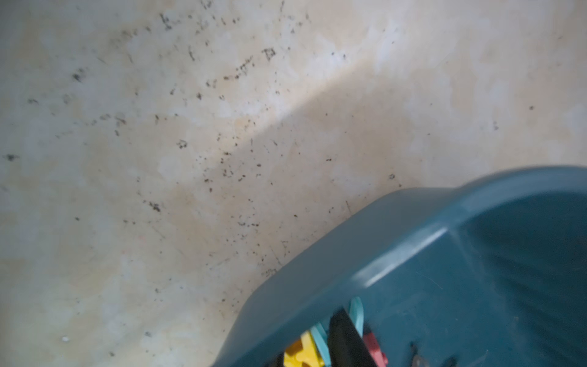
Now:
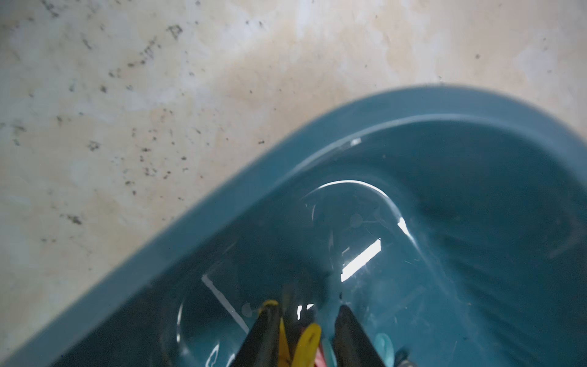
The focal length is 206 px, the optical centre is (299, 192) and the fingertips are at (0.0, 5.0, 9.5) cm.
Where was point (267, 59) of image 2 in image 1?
[345, 87]
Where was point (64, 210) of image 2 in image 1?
[148, 198]
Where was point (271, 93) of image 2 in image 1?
[344, 117]
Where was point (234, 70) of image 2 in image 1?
[315, 94]
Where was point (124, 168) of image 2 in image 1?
[205, 167]
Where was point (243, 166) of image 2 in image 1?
[309, 179]
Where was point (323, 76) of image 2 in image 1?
[392, 108]
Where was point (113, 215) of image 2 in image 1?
[189, 208]
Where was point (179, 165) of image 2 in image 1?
[254, 171]
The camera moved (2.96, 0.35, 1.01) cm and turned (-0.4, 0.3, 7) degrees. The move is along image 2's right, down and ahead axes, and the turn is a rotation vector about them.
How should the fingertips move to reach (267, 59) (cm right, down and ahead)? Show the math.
Match in image 1: (345, 87)
Lens distortion: small
Corrected for the turn = (345, 87) rotated by (0.4, -0.3, -7) degrees = (331, 81)
Parallax in x = 331 - 267 = 64 px
Pixels from centre = 331 - 299 = 32 px
Depth = (focal length * move right - pixels from centre * move ahead) / parallax = (206 * 2.96 - 32 * 1.01) / 64 = (609.76 - 32.32) / 64 = 577.44 / 64 = 9.0 cm
Right of the camera ≈ -1.4 cm
Down from the camera ≈ -5.5 cm
From the fingertips = (right, down, depth) - fingertips = (-1.4, -5.5, 9.0) - (0.0, 5.0, 9.5) = (-1.4, -10.5, -0.5) cm
Between the fingers? no
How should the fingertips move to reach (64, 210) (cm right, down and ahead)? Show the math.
Match in image 1: (148, 198)
Lens distortion: small
Corrected for the turn = (148, 198) rotated by (0.4, -0.3, -7) degrees = (148, 215)
Parallax in x = 148 - 64 = 84 px
Pixels from centre = 148 - 299 = -151 px
Depth = (focal length * move right - pixels from centre * move ahead) / parallax = (206 * 2.96 - (-151) * 1.01) / 84 = (609.76 - (-152.51)) / 84 = 762.27 / 84 = 9.1 cm
Right of the camera = (x - centre x) * depth / focal length = (64 - 299) * 9.1 / 206 = -10.4 cm
Down from the camera = (y - centre y) * depth / focal length = (210 - 192) * 9.1 / 206 = 0.8 cm
From the fingertips = (right, down, depth) - fingertips = (-10.4, 0.8, 9.1) - (0.0, 5.0, 9.5) = (-10.4, -4.2, -0.4) cm
Between the fingers? no
